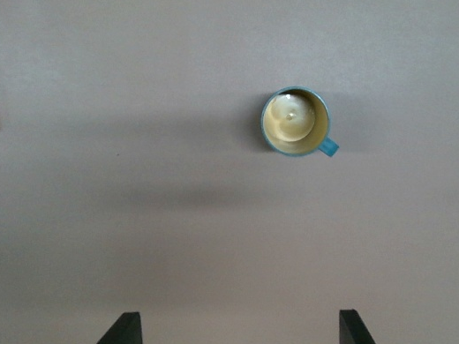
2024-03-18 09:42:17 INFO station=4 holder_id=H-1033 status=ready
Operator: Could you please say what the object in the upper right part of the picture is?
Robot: It is a cup with a handle, seen from above.
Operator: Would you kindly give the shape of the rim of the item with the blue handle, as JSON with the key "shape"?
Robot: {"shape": "round"}
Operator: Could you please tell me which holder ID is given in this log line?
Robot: H-1033
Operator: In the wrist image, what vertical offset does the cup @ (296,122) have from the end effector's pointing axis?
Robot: Up 0.122m
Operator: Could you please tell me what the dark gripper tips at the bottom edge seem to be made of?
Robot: They look like they are made of a dark, matte plastic or rubber.
